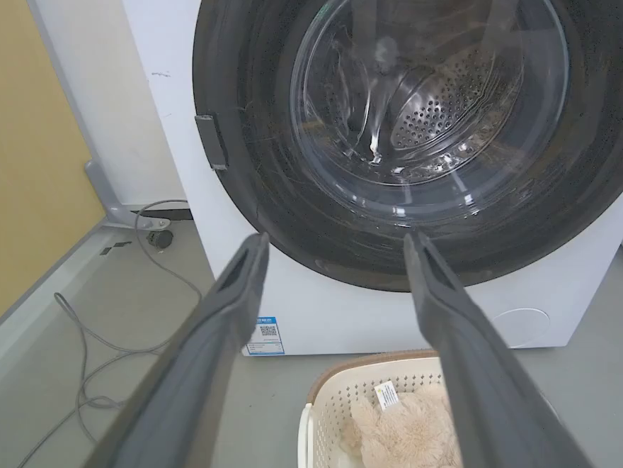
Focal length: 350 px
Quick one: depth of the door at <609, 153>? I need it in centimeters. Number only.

34.1

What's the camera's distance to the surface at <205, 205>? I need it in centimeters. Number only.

47.6

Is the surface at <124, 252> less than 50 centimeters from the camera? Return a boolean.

false

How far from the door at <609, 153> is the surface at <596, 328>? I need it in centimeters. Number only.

49.2

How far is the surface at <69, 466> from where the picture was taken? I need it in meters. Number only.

0.595

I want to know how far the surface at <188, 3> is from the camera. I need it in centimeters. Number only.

33.7

